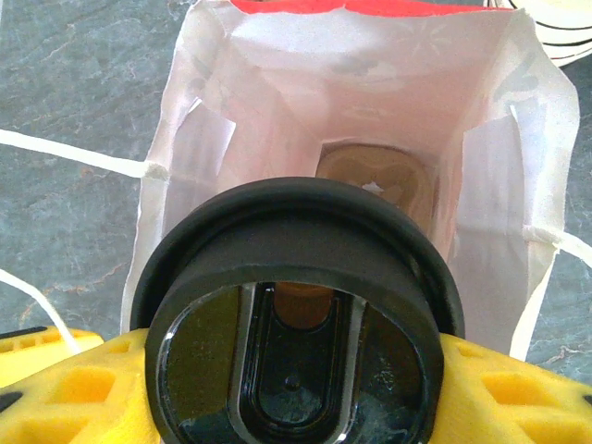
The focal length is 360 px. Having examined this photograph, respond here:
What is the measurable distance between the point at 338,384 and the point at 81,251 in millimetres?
464

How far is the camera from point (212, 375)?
85mm

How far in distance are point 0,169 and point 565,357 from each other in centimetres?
70.1

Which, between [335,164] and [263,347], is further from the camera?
[335,164]

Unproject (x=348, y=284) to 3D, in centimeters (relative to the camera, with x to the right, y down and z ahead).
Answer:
(0.9, 1.3, 7.0)

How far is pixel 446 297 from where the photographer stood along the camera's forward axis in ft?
0.294

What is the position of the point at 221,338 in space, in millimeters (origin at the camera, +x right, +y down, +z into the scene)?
(-18, 28, 84)

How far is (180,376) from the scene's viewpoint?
82 mm

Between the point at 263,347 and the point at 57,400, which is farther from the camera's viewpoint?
the point at 263,347

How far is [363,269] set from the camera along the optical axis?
0.237 ft

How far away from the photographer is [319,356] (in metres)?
0.092

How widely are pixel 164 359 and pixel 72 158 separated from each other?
0.480 m

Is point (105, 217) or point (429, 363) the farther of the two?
point (105, 217)

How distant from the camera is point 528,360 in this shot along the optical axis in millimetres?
328

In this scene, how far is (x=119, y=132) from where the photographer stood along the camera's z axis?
0.449 m

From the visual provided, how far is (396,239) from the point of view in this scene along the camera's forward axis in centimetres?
8.7

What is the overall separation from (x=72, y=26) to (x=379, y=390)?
588 millimetres
